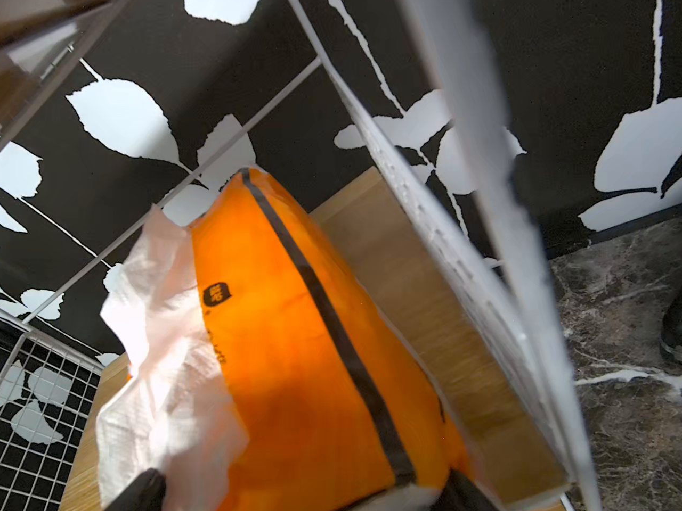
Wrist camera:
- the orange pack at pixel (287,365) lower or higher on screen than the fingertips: higher
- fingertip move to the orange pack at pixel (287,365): 0.3 centimetres left, 2.0 centimetres up and 2.0 centimetres forward
